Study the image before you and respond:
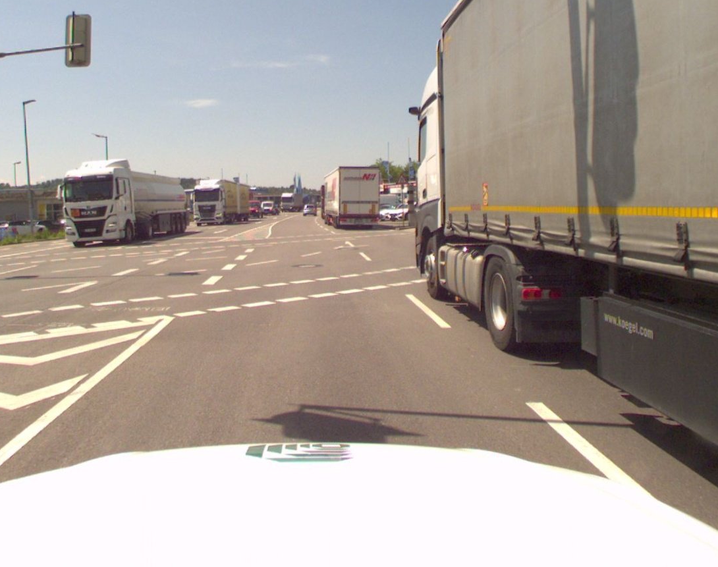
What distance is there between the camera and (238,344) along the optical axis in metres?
7.07

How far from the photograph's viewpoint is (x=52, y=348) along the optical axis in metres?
6.80

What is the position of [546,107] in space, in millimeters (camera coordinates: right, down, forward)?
(1508, -1433, 5277)

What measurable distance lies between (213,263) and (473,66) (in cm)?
1109

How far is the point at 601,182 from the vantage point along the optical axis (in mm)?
4410

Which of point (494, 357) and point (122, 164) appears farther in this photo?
point (122, 164)

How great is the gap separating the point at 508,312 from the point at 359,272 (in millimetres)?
7684

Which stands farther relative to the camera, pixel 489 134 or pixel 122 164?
pixel 122 164

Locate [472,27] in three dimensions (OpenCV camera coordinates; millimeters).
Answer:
(1303, -2925, 7270)

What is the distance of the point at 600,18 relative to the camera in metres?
4.31

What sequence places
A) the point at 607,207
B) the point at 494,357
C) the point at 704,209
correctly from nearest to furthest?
the point at 704,209, the point at 607,207, the point at 494,357

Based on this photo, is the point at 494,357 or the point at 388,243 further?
the point at 388,243

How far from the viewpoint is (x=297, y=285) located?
39.8 ft

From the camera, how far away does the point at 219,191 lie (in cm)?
5373

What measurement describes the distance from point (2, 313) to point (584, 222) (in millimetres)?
8122

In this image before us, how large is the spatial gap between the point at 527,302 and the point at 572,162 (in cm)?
166

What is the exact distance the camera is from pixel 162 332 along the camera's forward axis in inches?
300

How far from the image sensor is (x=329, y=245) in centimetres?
2349

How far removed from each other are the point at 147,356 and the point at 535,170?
4187 millimetres

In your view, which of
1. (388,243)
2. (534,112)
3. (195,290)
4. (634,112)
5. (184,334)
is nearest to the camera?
(634,112)

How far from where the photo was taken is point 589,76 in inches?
176

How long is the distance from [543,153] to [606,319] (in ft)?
4.51

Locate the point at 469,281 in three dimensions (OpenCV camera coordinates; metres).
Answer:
(1.32, -0.05, 8.03)
